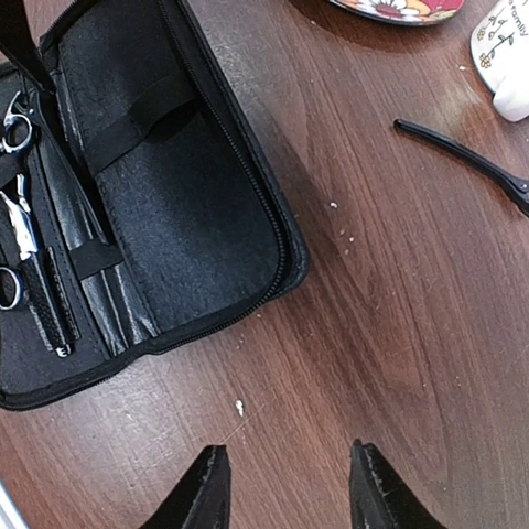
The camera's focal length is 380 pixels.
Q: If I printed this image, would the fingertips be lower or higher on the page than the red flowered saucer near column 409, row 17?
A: Lower
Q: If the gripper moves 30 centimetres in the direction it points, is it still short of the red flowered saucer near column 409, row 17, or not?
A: No
